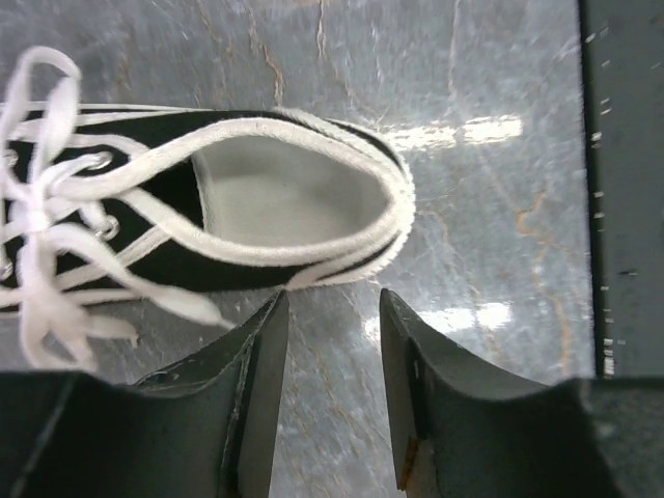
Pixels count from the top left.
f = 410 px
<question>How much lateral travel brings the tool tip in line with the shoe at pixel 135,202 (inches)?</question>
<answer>left: 2.6</answer>
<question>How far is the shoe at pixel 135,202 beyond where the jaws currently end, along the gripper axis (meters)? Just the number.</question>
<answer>0.017</answer>
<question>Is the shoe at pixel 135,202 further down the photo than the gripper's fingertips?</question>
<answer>no</answer>
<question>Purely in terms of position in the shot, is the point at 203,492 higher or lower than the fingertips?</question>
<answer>lower</answer>
